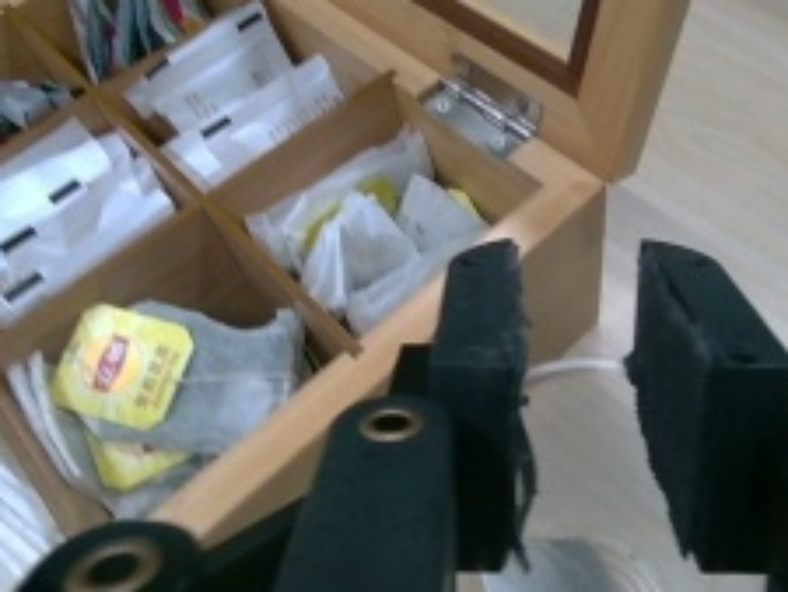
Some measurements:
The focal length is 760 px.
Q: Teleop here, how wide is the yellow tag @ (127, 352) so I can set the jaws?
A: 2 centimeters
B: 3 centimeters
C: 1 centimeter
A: B: 3 centimeters
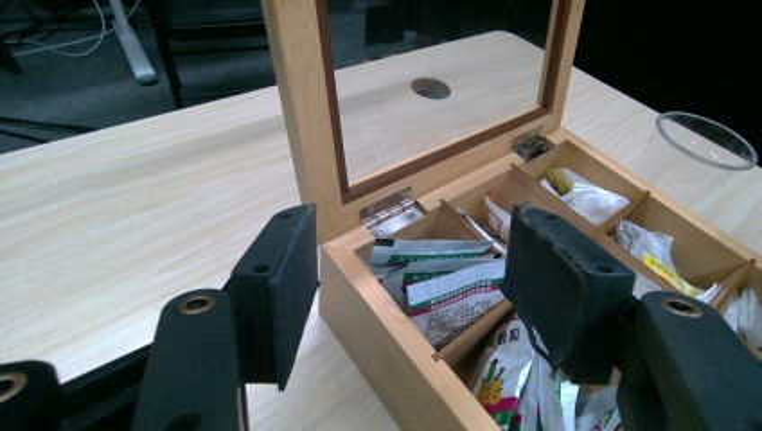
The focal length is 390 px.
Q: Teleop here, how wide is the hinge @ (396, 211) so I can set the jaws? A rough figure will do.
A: 2 centimeters
